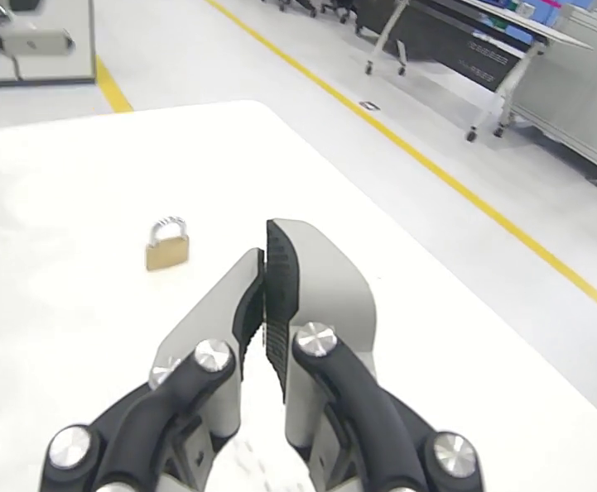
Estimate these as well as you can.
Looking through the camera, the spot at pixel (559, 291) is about 1.8 m away.
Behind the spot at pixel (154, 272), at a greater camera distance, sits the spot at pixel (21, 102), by 1.4 m.
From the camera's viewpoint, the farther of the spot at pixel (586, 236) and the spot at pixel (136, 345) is the spot at pixel (586, 236).
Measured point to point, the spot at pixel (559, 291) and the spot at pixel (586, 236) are 0.6 m apart.
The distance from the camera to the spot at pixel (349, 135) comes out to 2.4 m.
